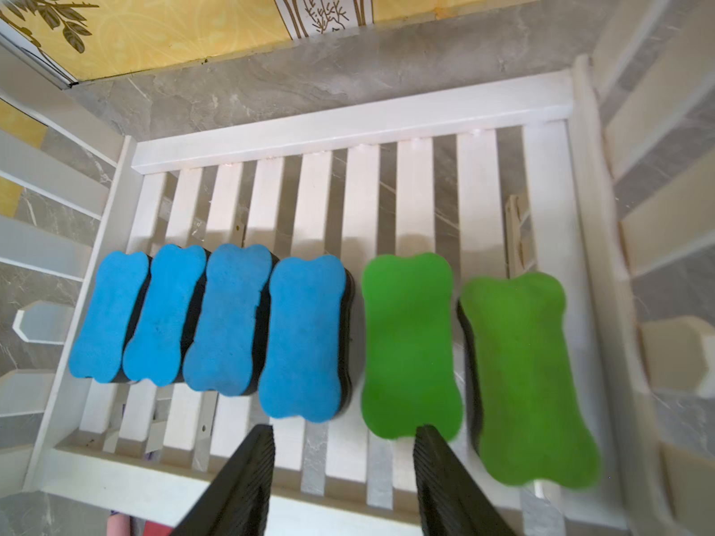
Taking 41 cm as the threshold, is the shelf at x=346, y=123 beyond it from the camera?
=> Nope
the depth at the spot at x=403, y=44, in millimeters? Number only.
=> 371
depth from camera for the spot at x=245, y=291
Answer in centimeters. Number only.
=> 15.0
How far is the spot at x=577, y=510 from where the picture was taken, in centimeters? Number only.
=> 11.7
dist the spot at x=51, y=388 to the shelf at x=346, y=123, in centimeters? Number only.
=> 22.5
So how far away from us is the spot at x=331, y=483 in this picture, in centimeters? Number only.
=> 13.5
